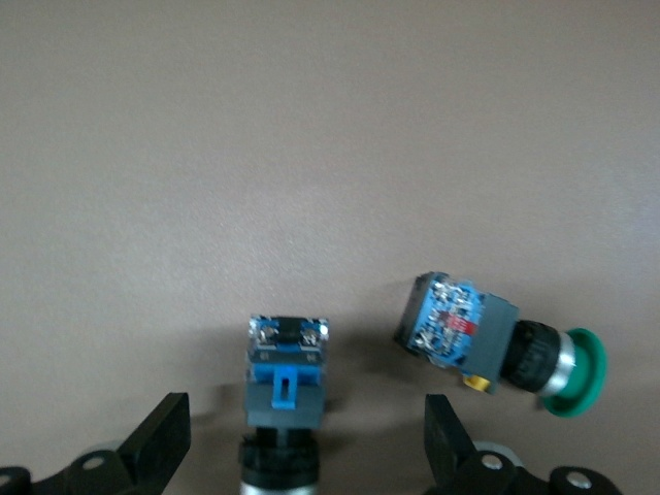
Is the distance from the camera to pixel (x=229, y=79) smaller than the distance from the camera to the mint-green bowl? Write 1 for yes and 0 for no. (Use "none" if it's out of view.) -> none
Guess how far pixel (x=547, y=366) is from the lens. -> 0.167 metres
At which pixel can you see a bluish block, and how far away, in metres? (Use "none" if it's out of view.) -> (x=285, y=387), 0.149 metres
